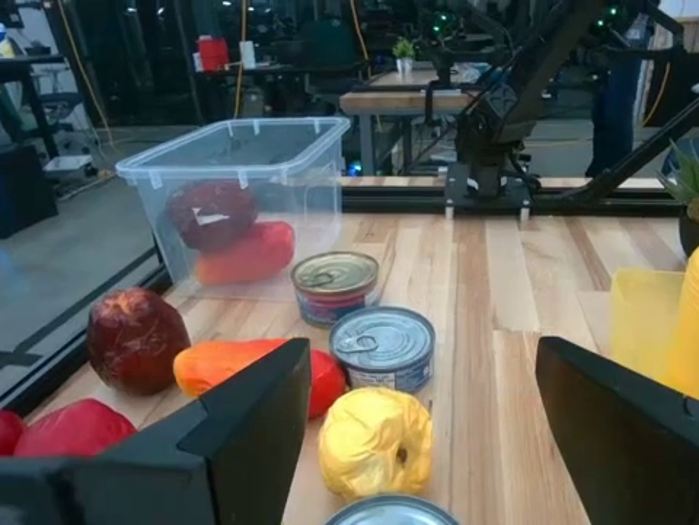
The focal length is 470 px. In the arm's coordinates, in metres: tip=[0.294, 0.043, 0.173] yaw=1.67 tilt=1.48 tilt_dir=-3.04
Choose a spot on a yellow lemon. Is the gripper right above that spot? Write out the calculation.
Yellow lemon: pixel (376, 436)
Where the gripper would land: below the picture
Gap right in the picture ~ -0.023 m
Gap up in the picture ~ 0.100 m
Picture right, in the arm's axes = (cos(yaw), sin(yaw)) = (cos(1.67), sin(1.67)) = (-0.099, 0.995)
Picture up, in the arm's axes = (-sin(yaw), cos(yaw)) = (-0.995, -0.099)
Move = gap right * picture right + gap up * picture up = -0.023 * (-0.099, 0.995) + 0.100 * (-0.995, -0.099) = (-0.097, -0.033) m
Goal = tip + move = (0.294, 0.043) + (-0.097, -0.033) = (0.197, 0.010) m
Length of the move = sqrt((-0.097)**2 + (-0.033)**2) = 0.102 m
Lined up (within 0.02 m)? 0.102 >= 0.02, so no
